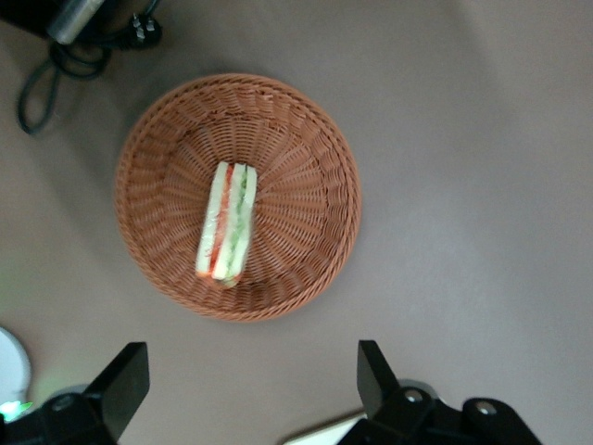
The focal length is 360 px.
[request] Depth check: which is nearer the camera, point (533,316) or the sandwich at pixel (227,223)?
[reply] sandwich at pixel (227,223)
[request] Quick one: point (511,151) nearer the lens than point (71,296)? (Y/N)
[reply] Y
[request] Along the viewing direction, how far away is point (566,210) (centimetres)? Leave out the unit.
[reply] 45.1
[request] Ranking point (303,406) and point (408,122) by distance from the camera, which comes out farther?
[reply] point (303,406)
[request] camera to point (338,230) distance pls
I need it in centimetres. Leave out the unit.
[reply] 43.6
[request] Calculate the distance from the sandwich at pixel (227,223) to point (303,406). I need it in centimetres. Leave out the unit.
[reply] 30.7
